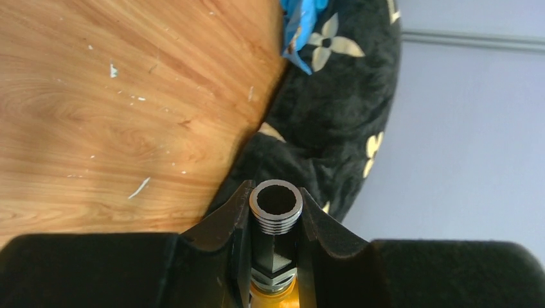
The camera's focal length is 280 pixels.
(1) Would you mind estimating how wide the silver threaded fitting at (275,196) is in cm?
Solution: 2.1 centimetres
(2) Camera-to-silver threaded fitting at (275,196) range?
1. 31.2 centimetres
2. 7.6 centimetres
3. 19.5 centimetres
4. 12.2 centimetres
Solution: 4
